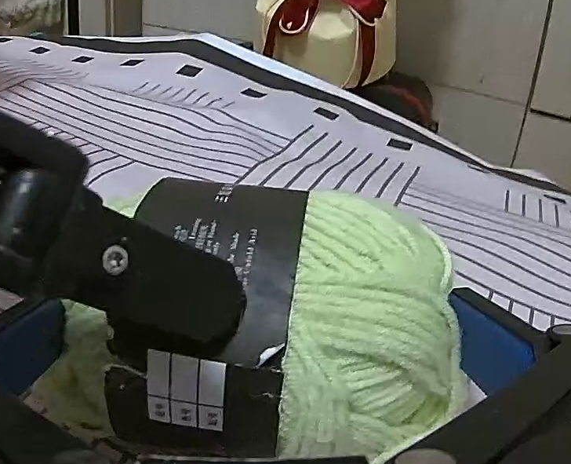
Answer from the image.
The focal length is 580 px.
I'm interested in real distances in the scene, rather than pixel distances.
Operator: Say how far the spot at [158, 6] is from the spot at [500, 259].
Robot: 90.5 centimeters
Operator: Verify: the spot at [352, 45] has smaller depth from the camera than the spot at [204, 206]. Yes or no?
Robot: no
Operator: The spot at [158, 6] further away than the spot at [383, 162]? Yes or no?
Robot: yes
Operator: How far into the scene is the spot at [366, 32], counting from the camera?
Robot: 68.8 centimeters
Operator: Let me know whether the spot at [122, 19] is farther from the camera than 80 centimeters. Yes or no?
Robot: yes
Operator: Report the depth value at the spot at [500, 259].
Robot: 25.7 centimeters
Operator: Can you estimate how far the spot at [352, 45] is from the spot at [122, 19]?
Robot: 71.8 centimeters
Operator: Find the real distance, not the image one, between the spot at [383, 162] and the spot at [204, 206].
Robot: 21.7 centimeters
